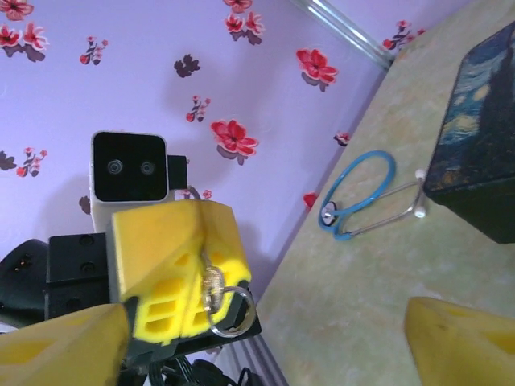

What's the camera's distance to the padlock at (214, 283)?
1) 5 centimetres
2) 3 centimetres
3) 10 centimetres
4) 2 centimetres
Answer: 3
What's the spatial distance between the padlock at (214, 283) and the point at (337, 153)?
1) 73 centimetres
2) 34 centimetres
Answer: 1
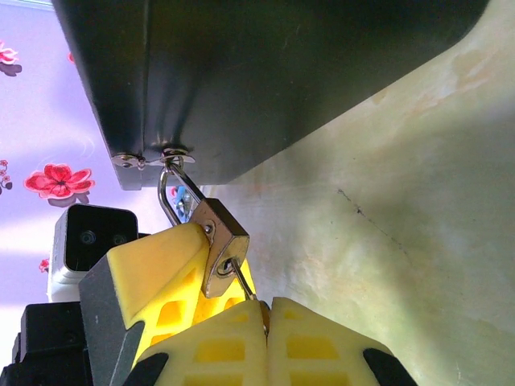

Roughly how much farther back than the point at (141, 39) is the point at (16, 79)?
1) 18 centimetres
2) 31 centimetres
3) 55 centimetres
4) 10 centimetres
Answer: 3
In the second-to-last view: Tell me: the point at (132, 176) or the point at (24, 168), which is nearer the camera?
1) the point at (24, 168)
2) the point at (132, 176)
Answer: 2
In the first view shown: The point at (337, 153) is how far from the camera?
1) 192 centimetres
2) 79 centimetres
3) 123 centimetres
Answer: 2
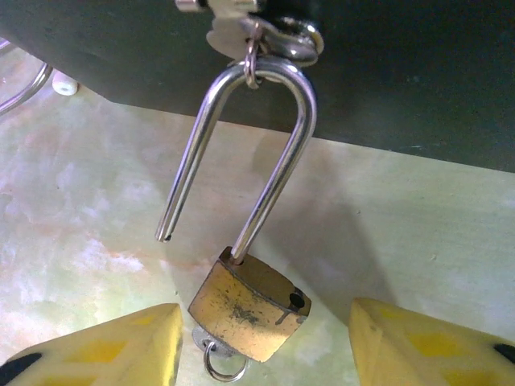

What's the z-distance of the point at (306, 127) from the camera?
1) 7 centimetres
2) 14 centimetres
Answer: 1
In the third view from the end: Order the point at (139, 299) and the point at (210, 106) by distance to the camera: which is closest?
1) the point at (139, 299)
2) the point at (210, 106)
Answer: 1
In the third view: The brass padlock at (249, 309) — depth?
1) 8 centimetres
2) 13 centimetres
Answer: 1
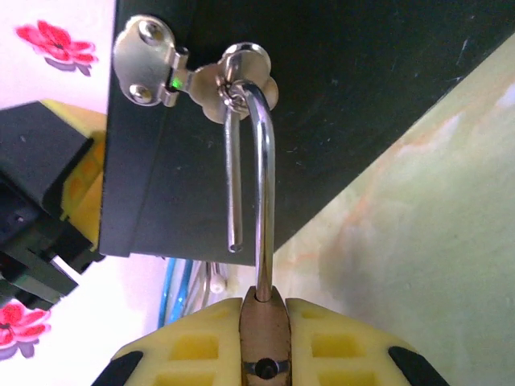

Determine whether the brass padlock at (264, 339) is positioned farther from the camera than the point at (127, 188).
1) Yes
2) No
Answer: 2
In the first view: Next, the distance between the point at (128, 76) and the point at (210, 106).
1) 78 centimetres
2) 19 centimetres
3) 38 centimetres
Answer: 2
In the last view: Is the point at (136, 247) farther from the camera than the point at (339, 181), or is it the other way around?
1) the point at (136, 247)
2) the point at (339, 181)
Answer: 1
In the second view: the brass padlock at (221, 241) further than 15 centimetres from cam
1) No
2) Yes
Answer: 1
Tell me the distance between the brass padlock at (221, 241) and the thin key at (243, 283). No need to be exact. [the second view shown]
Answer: 2 centimetres
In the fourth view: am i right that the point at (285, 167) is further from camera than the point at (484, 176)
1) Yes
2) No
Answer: 1
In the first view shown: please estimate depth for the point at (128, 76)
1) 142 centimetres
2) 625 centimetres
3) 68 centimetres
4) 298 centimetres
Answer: 3
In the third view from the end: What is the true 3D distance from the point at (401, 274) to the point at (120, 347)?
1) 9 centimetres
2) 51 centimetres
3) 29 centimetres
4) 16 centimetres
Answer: 1
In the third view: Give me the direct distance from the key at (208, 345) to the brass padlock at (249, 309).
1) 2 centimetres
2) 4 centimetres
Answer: 2
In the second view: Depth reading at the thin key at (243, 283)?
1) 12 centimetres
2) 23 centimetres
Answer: 1
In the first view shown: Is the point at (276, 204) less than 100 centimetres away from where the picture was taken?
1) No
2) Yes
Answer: 2
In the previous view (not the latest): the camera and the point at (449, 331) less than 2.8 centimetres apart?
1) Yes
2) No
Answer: 2
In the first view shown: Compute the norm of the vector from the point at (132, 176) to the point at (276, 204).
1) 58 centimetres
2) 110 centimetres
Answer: 1
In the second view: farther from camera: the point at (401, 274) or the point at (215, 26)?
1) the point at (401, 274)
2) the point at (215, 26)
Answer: 1
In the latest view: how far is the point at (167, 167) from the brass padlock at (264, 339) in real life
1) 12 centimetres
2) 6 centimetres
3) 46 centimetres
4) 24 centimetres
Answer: 2
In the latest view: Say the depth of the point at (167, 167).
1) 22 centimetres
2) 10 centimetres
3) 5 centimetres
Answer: 2
